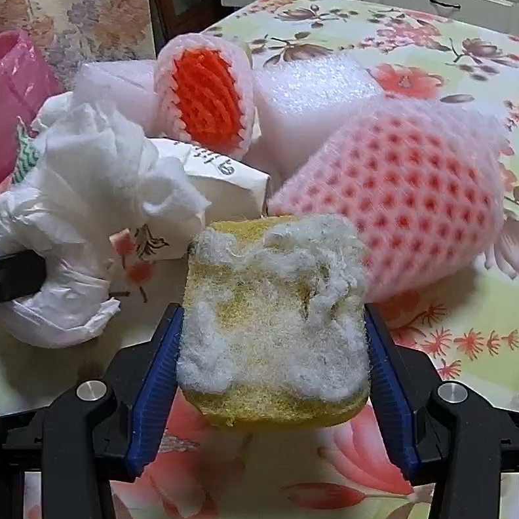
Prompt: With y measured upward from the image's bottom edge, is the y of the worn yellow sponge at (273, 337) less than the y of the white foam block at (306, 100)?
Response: yes

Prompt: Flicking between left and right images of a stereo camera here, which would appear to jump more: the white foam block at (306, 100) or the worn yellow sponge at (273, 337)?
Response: the worn yellow sponge

